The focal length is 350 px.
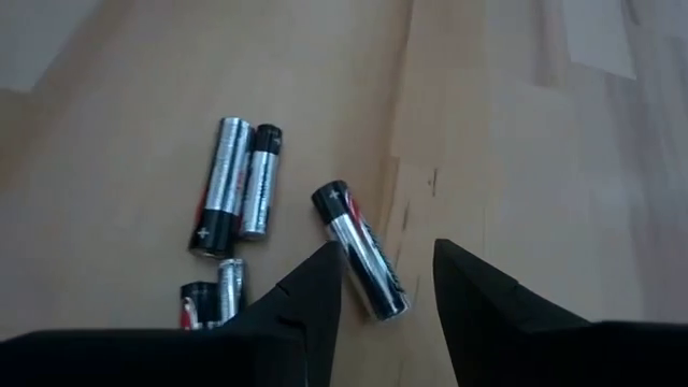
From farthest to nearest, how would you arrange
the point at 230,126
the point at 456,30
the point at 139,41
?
1. the point at 456,30
2. the point at 139,41
3. the point at 230,126

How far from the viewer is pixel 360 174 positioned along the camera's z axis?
0.453 ft

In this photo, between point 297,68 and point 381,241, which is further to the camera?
point 297,68

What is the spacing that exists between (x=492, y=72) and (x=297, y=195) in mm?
121

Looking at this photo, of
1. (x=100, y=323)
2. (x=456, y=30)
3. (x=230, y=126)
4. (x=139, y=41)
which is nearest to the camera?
(x=100, y=323)

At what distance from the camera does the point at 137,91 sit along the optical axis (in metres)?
0.14

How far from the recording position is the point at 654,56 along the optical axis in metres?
0.21

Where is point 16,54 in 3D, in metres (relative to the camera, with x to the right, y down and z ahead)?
(-0.127, -0.054, 0.133)

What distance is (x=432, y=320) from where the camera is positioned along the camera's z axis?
119mm

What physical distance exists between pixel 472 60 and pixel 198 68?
0.430ft

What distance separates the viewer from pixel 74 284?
0.344 feet

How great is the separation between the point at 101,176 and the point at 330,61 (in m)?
0.10

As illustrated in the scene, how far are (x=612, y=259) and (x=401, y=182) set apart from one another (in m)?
0.09

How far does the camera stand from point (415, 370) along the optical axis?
112 mm

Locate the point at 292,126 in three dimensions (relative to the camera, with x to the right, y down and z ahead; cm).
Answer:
(-2.2, -2.8, 14.2)

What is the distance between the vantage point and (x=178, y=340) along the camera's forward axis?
35 mm

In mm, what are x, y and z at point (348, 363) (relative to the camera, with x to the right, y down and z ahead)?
(0, 53, 109)

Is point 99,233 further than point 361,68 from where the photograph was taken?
No

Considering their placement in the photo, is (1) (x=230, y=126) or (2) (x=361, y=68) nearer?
(1) (x=230, y=126)

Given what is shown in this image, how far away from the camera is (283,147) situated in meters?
0.14

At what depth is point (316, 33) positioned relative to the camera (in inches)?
6.52

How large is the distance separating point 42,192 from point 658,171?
0.26 meters
